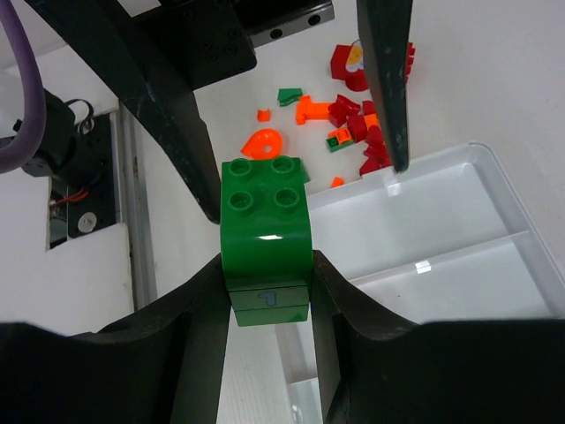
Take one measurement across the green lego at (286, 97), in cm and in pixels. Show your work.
Physical size ~ 3.0 cm
Opposite edges: (277, 97), (299, 97)
Apparent size = 299 - 277 = 22 px
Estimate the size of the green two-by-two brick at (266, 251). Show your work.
Physical size ~ 6.9 cm
Opposite edges: (261, 161), (271, 322)
Apparent size = sqrt((271 - 261)**2 + (322 - 161)**2) = 161 px
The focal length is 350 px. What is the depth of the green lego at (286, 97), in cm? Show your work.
Depth = focal length * physical size / apparent size = 350 * 3.0 / 22 = 47.7 cm
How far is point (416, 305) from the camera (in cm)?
35.5
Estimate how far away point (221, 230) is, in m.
0.122
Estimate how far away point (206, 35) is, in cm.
15.7
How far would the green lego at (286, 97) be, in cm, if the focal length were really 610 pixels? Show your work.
Depth = focal length * physical size / apparent size = 610 * 3.0 / 22 = 83.2 cm
